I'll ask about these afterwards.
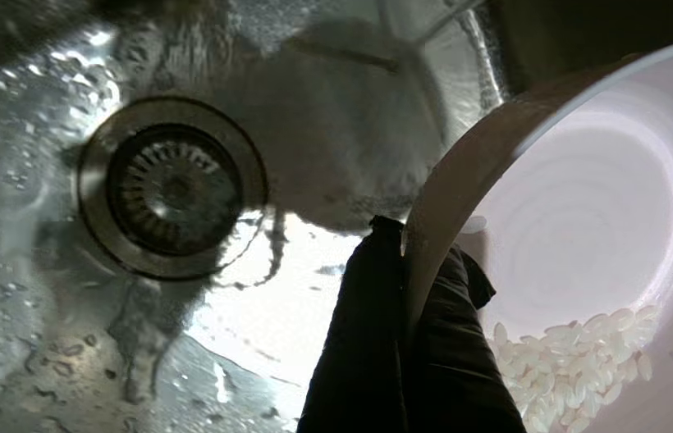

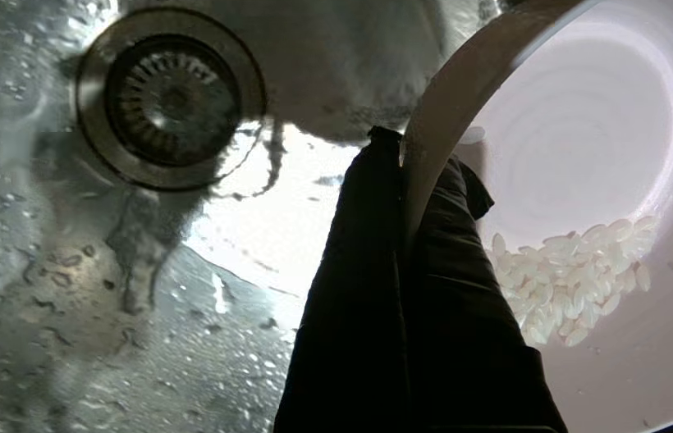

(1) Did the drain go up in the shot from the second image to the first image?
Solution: no
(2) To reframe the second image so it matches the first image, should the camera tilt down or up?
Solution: up
